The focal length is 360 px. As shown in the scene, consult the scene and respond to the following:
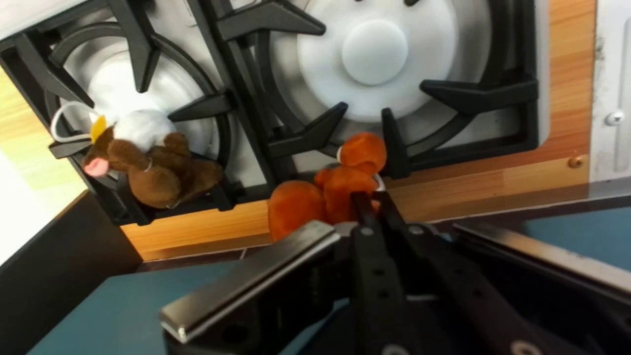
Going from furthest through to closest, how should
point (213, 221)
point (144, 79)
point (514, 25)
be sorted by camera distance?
point (213, 221) > point (144, 79) > point (514, 25)

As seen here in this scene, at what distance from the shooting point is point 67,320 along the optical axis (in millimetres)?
223

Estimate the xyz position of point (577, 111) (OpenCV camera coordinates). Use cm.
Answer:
(13.9, -3.5, 19.1)

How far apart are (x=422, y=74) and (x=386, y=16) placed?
0.03m

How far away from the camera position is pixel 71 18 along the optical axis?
0.19 m

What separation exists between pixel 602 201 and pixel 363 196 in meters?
0.15

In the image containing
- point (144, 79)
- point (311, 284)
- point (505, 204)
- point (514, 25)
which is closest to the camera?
point (311, 284)

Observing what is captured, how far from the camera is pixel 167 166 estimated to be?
0.607ft

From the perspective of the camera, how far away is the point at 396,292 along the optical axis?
86mm

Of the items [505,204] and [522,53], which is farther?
[505,204]

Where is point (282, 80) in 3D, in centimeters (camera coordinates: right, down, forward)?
(-1.7, -5.2, 19.2)

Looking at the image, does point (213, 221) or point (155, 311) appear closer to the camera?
point (155, 311)

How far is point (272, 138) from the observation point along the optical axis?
201 mm

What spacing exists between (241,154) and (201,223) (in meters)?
0.09

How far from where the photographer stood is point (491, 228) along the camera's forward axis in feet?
0.41

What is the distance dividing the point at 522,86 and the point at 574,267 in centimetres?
9.2

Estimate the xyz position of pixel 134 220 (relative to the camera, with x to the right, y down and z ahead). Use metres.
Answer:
(-0.129, 0.031, 0.260)

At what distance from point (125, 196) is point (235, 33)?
0.442 ft

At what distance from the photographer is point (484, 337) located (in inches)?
2.81

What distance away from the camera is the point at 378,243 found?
4.40 inches

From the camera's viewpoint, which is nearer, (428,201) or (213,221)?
(428,201)

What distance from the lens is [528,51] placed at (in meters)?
0.16

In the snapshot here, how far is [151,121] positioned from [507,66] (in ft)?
0.58
